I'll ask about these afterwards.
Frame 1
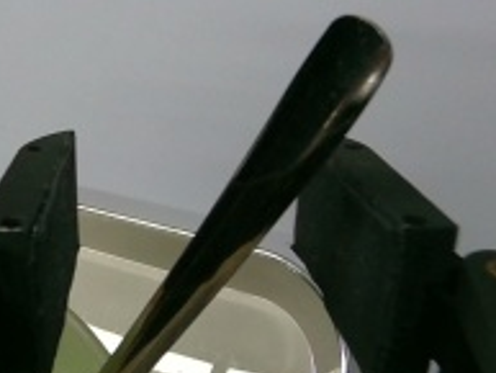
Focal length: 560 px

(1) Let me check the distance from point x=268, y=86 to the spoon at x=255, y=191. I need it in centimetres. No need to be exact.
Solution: 16 cm
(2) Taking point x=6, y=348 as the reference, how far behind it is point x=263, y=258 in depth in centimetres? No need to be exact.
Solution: 9 cm
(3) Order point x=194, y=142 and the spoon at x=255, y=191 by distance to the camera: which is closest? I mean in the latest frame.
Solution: The spoon at x=255, y=191
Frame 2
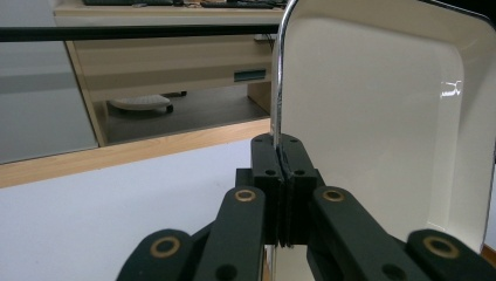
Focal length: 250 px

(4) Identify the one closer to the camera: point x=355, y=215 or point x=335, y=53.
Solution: Point x=355, y=215
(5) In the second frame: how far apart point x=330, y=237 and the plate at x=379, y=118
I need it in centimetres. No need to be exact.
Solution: 13 cm
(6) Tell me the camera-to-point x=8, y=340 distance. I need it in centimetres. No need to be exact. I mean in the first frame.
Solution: 7 cm
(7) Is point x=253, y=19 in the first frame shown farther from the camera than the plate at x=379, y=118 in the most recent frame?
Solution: Yes
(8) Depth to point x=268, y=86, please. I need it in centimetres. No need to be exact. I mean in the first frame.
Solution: 21 cm
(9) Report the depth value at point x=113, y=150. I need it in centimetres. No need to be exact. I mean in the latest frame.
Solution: 44 cm
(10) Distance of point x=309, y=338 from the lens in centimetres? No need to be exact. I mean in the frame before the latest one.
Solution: 16 cm
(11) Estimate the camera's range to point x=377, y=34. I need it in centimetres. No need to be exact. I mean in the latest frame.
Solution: 17 cm
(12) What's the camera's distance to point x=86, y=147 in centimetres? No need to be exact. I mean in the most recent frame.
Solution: 128 cm
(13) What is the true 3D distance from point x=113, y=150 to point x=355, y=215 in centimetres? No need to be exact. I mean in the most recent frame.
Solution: 46 cm
